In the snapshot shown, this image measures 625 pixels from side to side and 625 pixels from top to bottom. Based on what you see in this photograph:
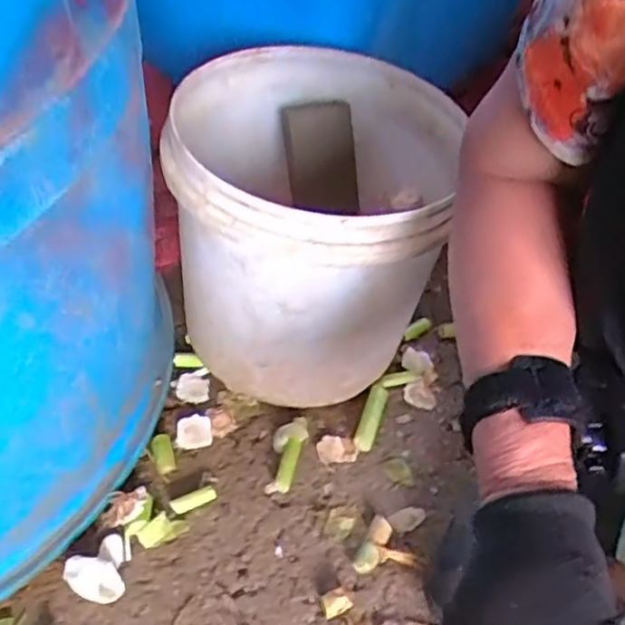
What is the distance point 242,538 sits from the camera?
0.536 m

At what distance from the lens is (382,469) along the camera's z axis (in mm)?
581

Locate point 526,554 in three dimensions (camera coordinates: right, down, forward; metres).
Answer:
(0.091, 0.103, 0.281)

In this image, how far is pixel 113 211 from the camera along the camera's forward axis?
0.437 m

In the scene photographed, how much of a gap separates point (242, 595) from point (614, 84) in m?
0.424

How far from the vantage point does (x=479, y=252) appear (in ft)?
1.223

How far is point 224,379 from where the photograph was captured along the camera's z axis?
0.626 m

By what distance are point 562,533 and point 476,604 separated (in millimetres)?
47

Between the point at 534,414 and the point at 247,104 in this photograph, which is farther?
the point at 247,104

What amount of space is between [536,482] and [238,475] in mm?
321

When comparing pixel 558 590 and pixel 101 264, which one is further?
pixel 101 264

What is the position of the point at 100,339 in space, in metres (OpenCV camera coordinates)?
(-0.142, 0.018, 0.445)

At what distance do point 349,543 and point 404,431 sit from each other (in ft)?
0.392

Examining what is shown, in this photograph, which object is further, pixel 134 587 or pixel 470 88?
pixel 470 88

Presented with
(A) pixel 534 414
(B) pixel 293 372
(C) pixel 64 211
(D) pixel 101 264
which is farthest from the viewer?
(B) pixel 293 372

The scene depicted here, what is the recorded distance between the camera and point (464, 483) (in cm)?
57.6

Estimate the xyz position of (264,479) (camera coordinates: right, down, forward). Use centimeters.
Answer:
(-4.1, 14.4, 57.1)

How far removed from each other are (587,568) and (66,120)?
328 millimetres

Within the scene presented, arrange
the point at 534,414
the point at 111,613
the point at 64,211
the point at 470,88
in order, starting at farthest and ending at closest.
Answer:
the point at 470,88 > the point at 111,613 > the point at 64,211 > the point at 534,414

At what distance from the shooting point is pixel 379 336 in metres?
0.561

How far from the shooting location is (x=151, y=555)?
0.522m

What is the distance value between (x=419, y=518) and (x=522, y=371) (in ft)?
0.852

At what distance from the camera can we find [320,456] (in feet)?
1.910
